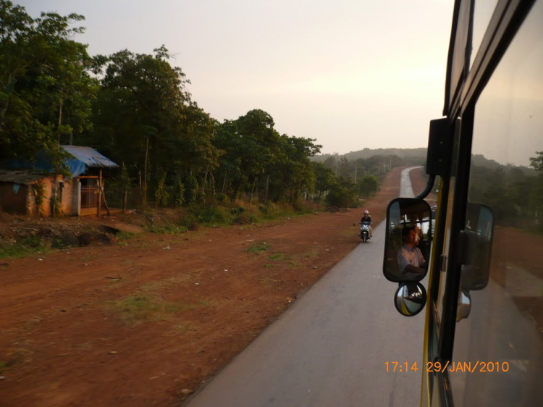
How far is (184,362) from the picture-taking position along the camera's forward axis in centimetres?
447

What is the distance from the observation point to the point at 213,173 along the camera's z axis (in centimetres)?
2562

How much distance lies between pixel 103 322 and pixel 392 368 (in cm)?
378

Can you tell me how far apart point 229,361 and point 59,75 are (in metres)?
12.7

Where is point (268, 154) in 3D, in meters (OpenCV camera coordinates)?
(-0.15, -2.92, 25.34)

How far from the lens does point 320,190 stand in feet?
129

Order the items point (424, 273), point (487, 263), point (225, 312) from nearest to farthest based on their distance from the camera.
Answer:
point (487, 263)
point (424, 273)
point (225, 312)

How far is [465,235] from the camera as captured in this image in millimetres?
1293

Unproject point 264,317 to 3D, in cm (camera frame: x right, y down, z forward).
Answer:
(-10, 164, 609)

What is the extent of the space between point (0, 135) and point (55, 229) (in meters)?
3.34

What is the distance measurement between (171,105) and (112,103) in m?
3.14

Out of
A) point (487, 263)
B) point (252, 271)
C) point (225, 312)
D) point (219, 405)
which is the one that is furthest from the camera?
point (252, 271)

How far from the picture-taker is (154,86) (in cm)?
1833

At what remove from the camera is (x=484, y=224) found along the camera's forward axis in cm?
114

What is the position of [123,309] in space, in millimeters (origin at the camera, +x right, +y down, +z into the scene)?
(-2199, 1575, 6309)

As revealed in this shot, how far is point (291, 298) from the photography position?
7.23 meters

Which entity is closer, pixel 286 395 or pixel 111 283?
pixel 286 395

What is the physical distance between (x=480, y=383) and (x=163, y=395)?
3315mm

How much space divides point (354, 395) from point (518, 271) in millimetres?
3047

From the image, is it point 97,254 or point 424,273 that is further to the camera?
point 97,254

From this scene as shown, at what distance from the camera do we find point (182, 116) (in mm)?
19344

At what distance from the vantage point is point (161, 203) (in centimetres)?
2084

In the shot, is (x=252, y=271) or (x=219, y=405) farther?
(x=252, y=271)
